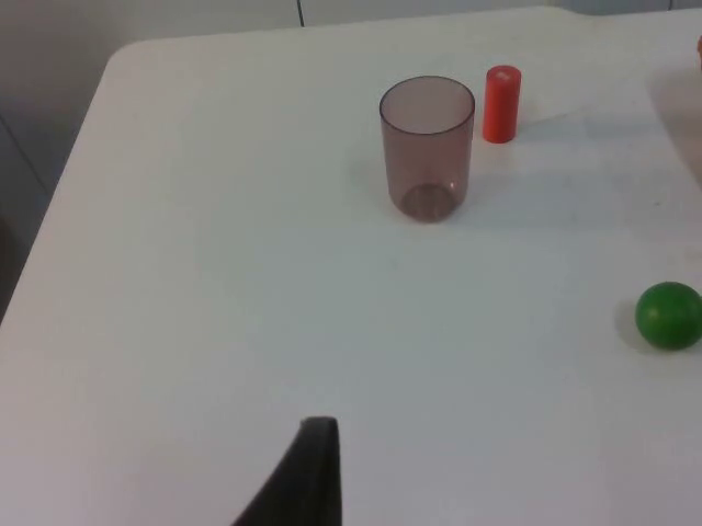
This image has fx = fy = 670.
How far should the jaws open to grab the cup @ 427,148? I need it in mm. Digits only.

64

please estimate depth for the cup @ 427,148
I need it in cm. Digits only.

48.1

